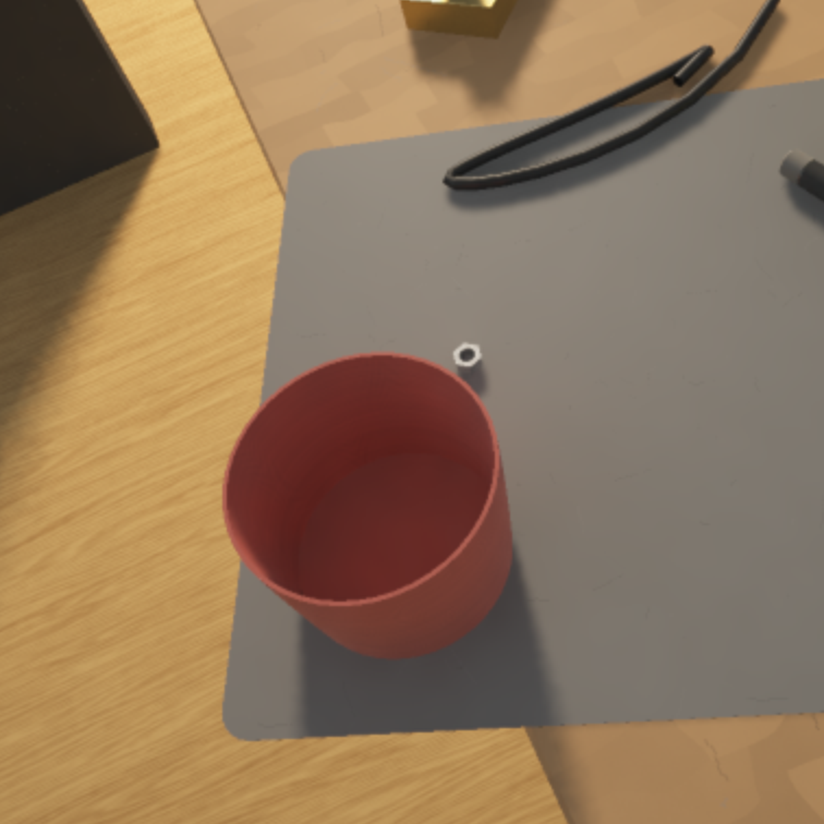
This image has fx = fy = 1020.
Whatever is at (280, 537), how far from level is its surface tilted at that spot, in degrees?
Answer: 85 deg
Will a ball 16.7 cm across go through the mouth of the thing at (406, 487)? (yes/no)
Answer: No
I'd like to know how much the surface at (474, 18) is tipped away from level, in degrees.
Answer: 90 deg
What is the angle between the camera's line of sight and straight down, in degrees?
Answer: 34 deg
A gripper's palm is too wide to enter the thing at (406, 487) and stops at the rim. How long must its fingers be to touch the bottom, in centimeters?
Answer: 5.6 cm
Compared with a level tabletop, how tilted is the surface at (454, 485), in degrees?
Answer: 0 deg
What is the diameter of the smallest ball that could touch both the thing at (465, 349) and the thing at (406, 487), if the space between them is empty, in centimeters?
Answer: 3.6 cm
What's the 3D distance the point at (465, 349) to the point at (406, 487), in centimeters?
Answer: 5.9 cm
